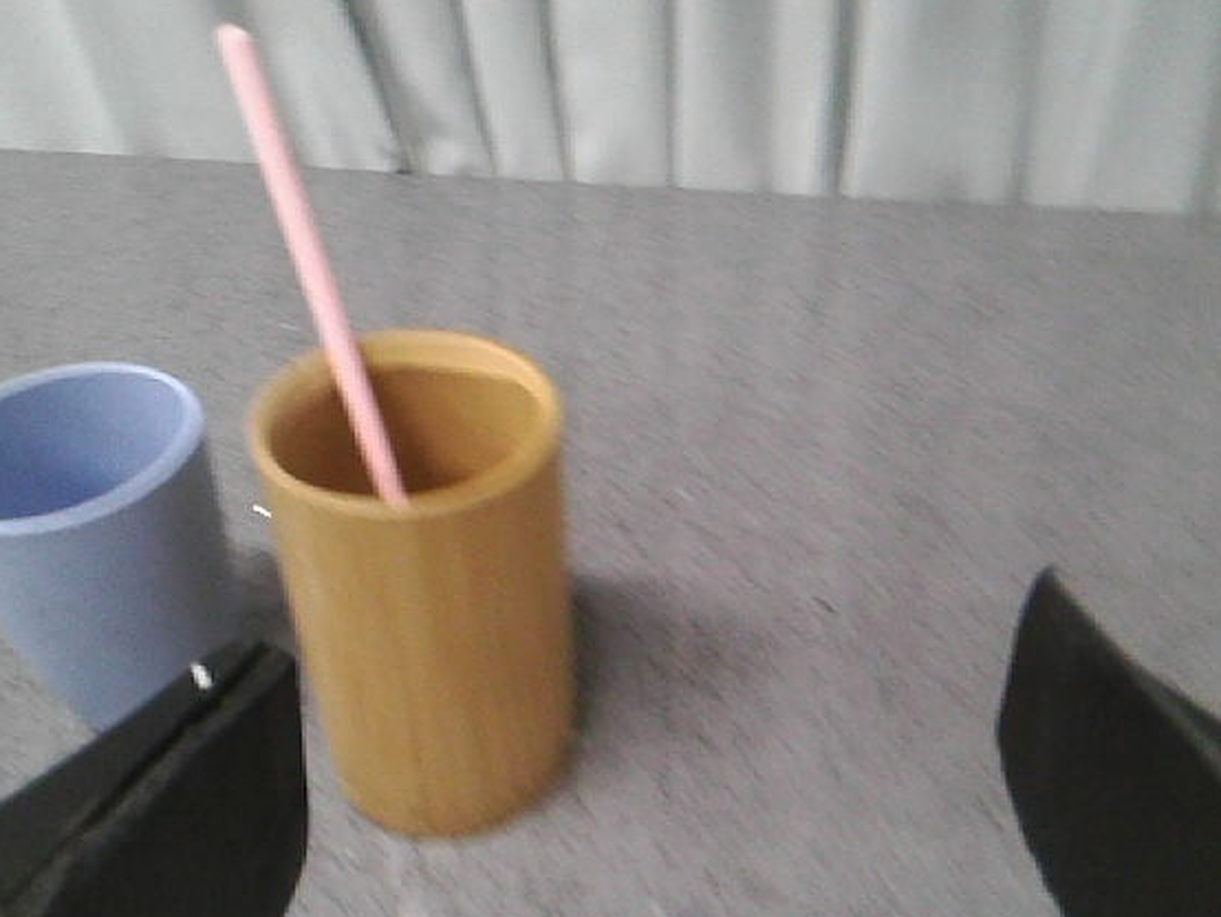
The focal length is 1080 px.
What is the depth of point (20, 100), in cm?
75.4
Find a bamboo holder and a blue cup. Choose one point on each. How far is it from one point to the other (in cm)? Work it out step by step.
Bamboo holder: at (435, 591), depth ~ 27.4 cm
Blue cup: at (69, 527), depth ~ 29.4 cm
Offset in the image plane ~ 10.3 cm
Depth offset = 29.4 - 27.4 = 2.0 cm
Distance = sqrt(offset in the image plane**2 + depth offset**2) = sqrt(10.3**2 + 2.0**2) = 10.5 cm
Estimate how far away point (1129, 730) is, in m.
0.089
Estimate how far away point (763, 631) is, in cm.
40.1
